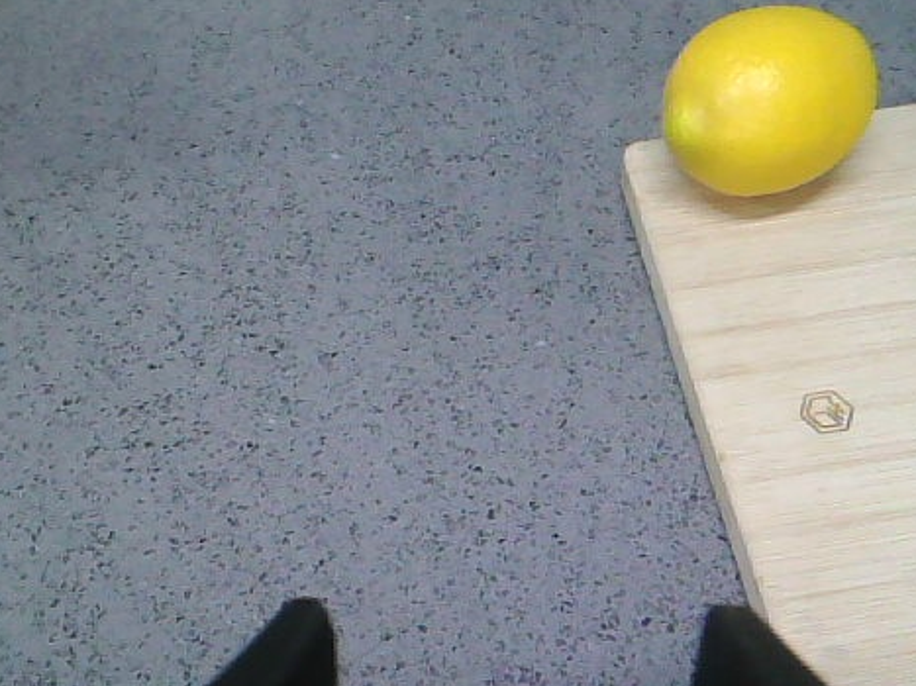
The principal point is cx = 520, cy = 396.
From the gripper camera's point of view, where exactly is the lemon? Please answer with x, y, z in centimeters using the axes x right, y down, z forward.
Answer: (8.4, -10.2, 32.6)
